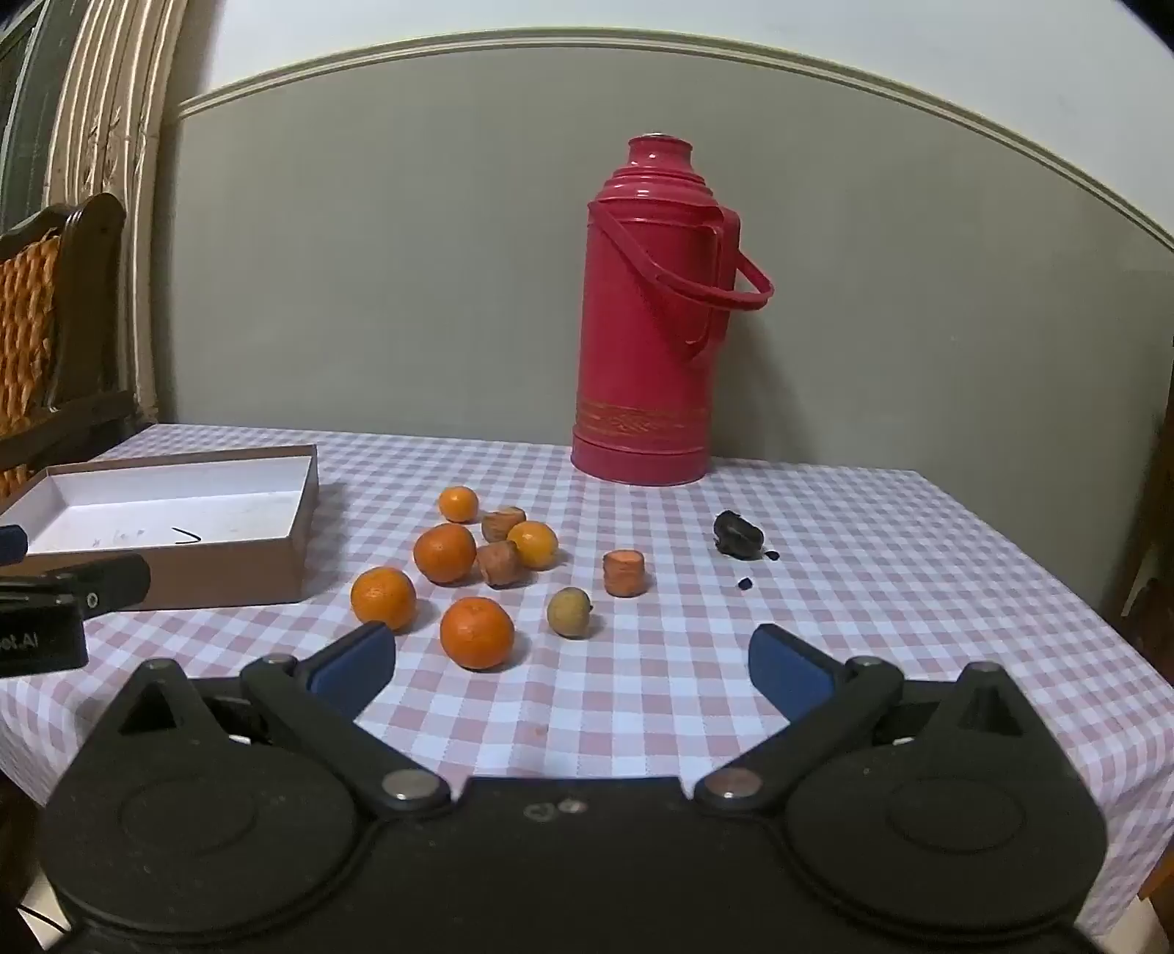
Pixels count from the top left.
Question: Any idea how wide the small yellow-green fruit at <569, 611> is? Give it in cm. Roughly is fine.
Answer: I'd put it at 3 centimetres.

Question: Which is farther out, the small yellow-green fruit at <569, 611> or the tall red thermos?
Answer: The tall red thermos is further away.

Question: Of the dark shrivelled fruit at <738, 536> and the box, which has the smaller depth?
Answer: The closer one is the box.

